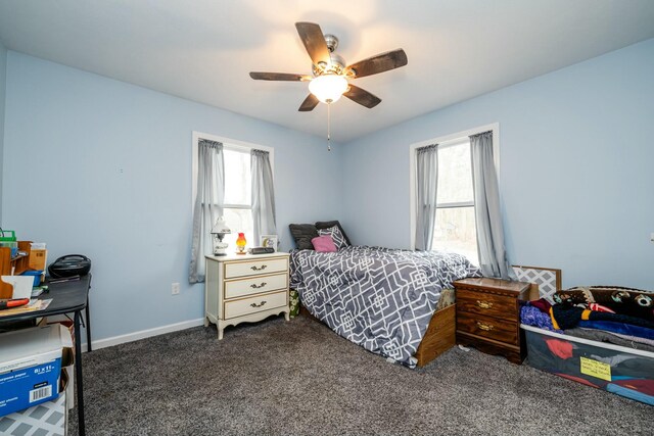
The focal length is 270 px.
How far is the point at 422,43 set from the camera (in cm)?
201

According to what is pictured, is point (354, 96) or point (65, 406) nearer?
point (65, 406)

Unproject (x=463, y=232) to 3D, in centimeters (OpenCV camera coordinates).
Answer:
(154, 16, 304)

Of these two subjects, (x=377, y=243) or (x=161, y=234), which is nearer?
(x=161, y=234)

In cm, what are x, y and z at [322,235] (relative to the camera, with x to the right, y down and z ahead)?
(-6, 24, 368)

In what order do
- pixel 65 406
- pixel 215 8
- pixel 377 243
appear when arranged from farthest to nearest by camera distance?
pixel 377 243, pixel 215 8, pixel 65 406

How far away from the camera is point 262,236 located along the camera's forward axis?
129 inches

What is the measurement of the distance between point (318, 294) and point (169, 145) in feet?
7.19

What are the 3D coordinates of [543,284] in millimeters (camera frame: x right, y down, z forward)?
(1947, 598, 2424)

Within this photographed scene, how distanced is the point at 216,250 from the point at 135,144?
1.26m

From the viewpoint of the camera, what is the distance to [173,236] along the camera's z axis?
2770 millimetres

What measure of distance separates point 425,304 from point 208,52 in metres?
2.59

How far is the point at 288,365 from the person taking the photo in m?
2.06

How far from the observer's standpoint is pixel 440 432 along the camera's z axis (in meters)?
1.39

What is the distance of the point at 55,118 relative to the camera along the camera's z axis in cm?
222

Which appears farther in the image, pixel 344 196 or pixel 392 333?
pixel 344 196

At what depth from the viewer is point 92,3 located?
1644mm

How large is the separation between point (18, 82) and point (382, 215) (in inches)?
147

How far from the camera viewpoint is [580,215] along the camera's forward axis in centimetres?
224

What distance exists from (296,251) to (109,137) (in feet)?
7.16

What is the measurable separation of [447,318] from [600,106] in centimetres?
212

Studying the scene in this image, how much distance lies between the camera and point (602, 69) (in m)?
2.15

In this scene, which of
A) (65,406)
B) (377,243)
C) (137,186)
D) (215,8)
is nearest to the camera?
(65,406)
